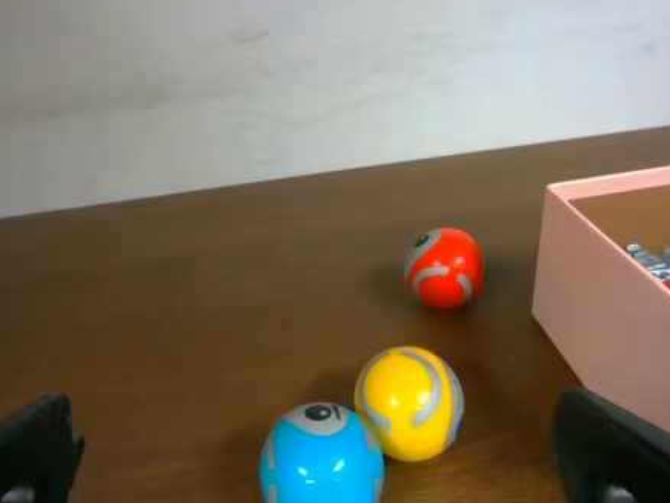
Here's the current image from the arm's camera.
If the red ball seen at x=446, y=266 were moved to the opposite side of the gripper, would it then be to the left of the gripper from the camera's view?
yes
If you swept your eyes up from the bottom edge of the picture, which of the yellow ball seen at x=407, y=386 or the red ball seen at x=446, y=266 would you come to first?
the yellow ball
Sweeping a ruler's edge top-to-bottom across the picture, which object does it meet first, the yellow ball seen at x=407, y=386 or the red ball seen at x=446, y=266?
the red ball
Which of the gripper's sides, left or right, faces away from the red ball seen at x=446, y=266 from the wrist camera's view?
left
